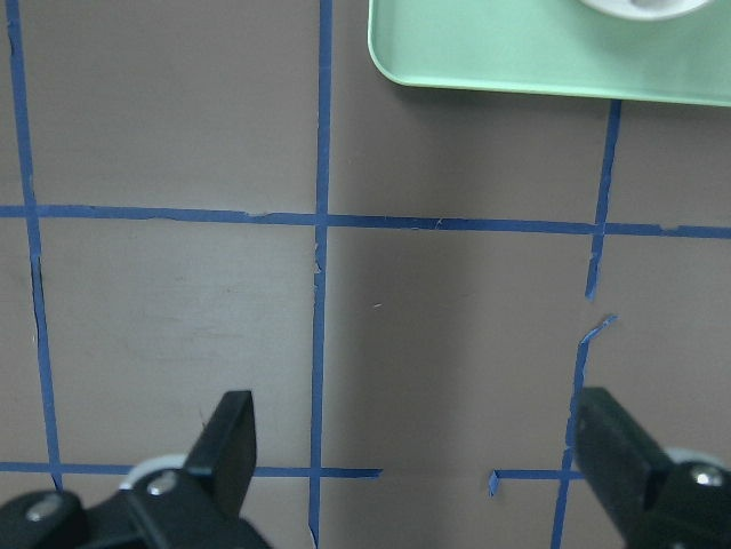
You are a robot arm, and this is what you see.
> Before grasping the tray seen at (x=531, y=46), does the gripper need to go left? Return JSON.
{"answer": false}
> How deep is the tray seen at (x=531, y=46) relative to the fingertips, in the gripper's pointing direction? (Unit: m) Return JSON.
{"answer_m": 0.308}
